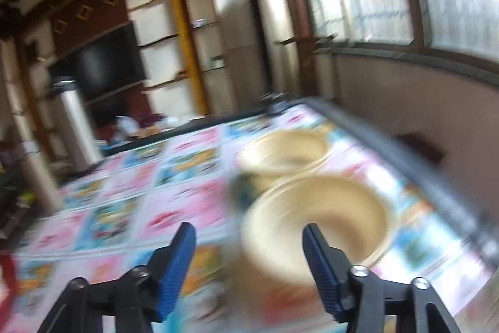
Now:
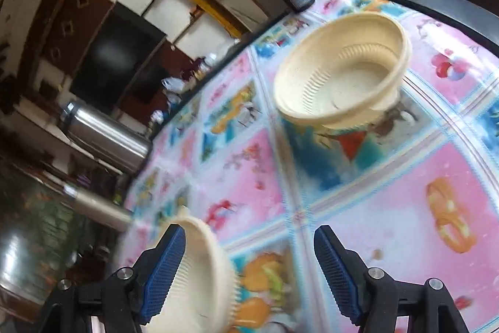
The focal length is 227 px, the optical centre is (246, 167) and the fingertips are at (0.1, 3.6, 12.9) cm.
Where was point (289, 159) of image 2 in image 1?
[238, 198]
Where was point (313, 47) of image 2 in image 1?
[274, 140]
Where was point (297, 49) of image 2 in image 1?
[262, 137]
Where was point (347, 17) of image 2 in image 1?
[301, 132]
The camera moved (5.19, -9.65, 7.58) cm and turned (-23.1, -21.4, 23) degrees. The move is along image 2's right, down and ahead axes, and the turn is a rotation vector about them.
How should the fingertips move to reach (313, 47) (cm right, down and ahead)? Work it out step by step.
Same point in image 1: (274, 140)
Lens distortion: too large to triangulate
Depth by eye ≈ 23.5 cm
Right of the camera ≈ 8.0 cm
Down from the camera ≈ -14.4 cm
From the fingertips = (right, down, depth) − fingertips = (8.0, -14.4, 23.5) − (0.1, 3.6, 12.9) = (7.9, -18.0, 10.6) cm
Between the fingers? no
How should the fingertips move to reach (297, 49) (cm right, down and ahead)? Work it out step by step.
Same point in image 1: (262, 137)
Lens distortion: too large to triangulate
Depth by eye ≈ 23.9 cm
Right of the camera ≈ 6.0 cm
Down from the camera ≈ -14.1 cm
From the fingertips = (right, down, depth) − fingertips = (6.0, -14.1, 23.9) − (0.1, 3.6, 12.9) = (5.9, -17.7, 11.0) cm
Between the fingers? no
